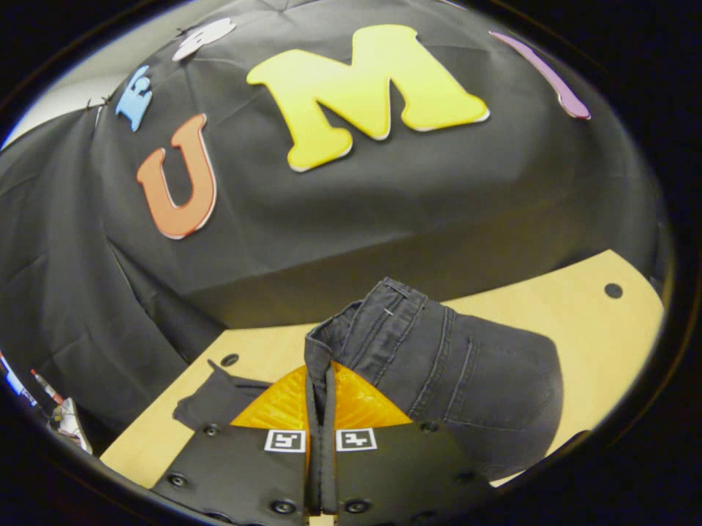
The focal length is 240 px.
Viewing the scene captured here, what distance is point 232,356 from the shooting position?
1.749 feet

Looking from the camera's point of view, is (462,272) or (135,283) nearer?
(462,272)

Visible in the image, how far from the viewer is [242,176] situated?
1.382ft

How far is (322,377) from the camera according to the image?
11.1 cm

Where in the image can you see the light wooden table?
[587, 307]

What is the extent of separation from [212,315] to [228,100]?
662 millimetres

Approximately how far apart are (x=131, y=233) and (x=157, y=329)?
437 mm

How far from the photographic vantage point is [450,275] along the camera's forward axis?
17.07 inches

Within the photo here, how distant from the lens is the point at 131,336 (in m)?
0.597

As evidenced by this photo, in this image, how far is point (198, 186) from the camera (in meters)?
0.436

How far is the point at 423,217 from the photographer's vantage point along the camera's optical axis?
38.3 centimetres

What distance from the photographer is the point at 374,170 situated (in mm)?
364

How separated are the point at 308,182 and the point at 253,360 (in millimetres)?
478

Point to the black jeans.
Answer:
(470, 379)

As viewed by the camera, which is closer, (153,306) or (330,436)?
(330,436)

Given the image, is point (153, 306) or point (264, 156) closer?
point (264, 156)

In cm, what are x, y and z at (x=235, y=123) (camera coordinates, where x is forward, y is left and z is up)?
(36.8, 22.6, 33.7)

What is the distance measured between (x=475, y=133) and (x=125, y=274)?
1.120 meters

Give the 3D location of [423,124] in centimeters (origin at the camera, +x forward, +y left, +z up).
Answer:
(31.0, -12.8, 25.5)
